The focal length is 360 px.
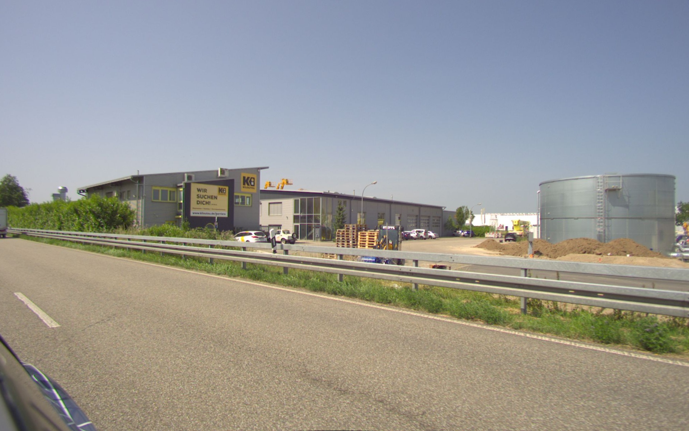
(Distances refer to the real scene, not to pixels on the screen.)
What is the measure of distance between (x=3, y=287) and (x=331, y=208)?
42688mm

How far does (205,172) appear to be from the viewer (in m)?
36.0

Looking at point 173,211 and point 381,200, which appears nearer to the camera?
point 173,211

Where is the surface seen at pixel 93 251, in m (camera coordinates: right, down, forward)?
(-12.58, 1.87, 18.34)

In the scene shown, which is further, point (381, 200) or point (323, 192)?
point (381, 200)

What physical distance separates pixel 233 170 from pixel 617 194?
118ft

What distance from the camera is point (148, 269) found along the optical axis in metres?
11.3

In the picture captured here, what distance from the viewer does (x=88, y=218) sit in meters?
24.3

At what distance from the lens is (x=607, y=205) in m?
30.7

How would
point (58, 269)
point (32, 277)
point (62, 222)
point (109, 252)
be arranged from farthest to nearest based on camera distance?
1. point (62, 222)
2. point (109, 252)
3. point (58, 269)
4. point (32, 277)

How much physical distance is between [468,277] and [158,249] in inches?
476

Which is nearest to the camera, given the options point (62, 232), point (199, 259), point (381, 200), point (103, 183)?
point (199, 259)

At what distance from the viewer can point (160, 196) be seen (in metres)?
32.9

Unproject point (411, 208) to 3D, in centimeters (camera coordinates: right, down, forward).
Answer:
(1406, -113, 7004)

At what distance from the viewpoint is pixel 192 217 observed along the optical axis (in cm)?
3348

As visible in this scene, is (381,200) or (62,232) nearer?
(62,232)

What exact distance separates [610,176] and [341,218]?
28.9 m

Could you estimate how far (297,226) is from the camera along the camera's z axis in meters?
51.3

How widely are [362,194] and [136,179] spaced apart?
25821 mm

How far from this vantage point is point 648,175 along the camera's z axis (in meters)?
29.9

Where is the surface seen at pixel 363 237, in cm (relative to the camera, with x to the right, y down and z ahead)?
(137, 130, 2010)

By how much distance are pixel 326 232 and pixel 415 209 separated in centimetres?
2797

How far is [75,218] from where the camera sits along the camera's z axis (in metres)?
27.6
